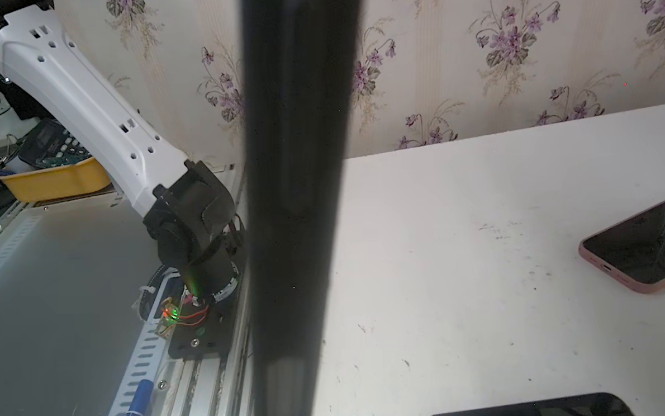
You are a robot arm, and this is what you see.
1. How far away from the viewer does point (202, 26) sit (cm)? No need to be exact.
about 60 centimetres
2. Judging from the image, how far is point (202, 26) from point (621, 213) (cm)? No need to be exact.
about 61 centimetres
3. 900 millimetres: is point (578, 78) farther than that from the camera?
no
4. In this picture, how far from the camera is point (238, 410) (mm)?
about 334 millimetres
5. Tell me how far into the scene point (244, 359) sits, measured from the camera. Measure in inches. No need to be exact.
about 15 inches
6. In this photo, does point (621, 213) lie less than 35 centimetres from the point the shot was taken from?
no
